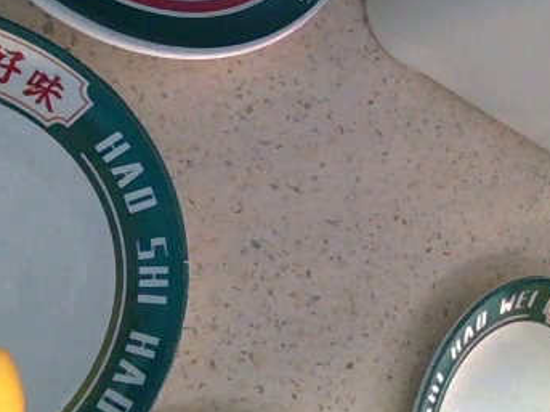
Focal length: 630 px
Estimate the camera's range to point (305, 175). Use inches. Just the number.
11.1
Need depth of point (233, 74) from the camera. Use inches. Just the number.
10.5
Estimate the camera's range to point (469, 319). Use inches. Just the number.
12.0
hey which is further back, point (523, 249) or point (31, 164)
point (523, 249)
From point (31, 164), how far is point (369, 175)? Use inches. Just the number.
5.9
